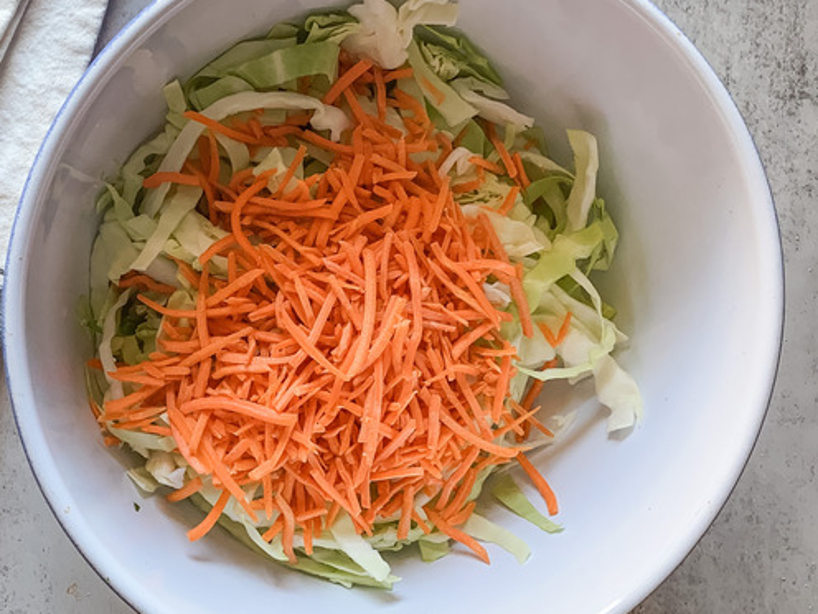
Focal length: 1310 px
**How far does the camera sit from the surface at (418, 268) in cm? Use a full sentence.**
The surface at (418, 268) sits 47 centimeters from the camera.

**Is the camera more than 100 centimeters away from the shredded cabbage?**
No

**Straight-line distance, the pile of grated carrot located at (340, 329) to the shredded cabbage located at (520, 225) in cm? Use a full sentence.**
Measured in 3D, the distance from the pile of grated carrot located at (340, 329) to the shredded cabbage located at (520, 225) is 8 centimeters.

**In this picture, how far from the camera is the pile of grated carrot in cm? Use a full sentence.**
Relative to the camera, the pile of grated carrot sits at a depth of 47 centimeters.

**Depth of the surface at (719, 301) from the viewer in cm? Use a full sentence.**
From where the picture was taken, the surface at (719, 301) is about 44 centimeters away.

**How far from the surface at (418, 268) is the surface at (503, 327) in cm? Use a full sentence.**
In the real scene, the surface at (503, 327) and the surface at (418, 268) are separated by 4 centimeters, point to point.

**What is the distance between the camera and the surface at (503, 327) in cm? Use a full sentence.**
The surface at (503, 327) appears at a camera distance of 49 centimeters.

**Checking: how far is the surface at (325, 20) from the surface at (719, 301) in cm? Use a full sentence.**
In the real scene, the surface at (325, 20) and the surface at (719, 301) are separated by 17 centimeters, point to point.

